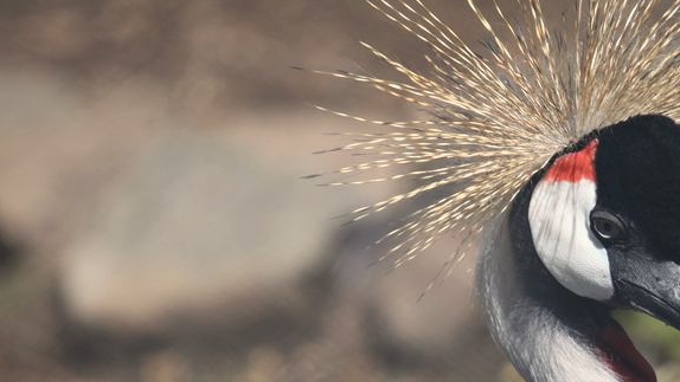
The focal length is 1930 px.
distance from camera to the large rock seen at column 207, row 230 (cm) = 119
